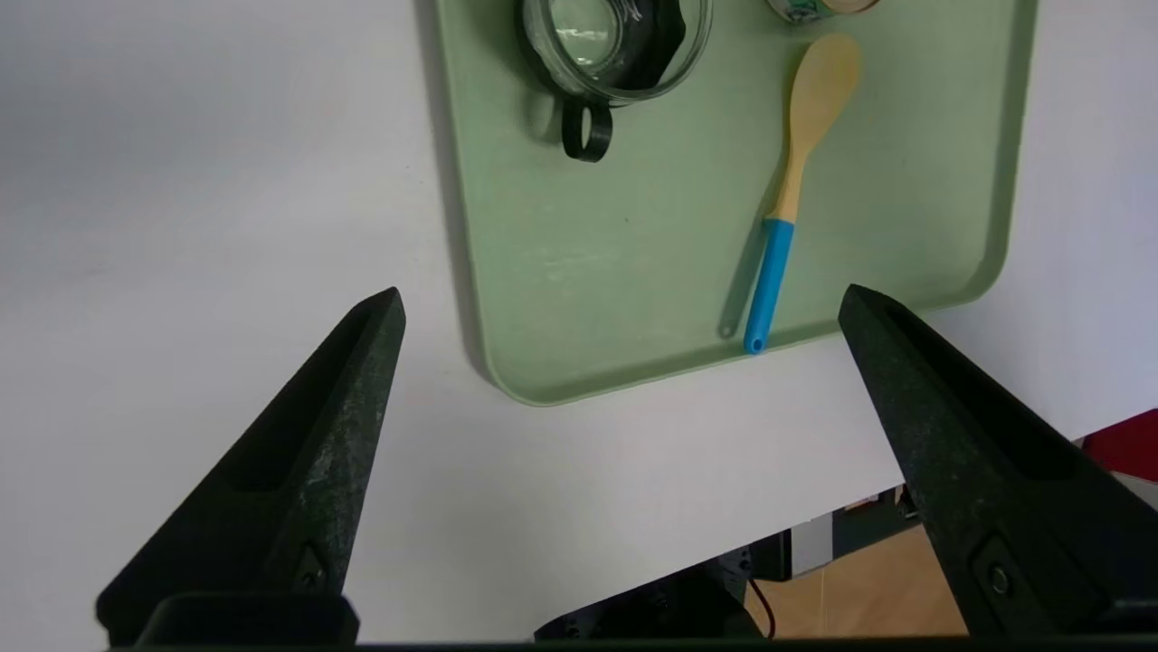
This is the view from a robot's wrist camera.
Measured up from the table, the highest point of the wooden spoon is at 1.9 centimeters.
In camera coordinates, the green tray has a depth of 31.2 centimeters.
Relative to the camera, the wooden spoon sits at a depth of 32.1 centimeters.
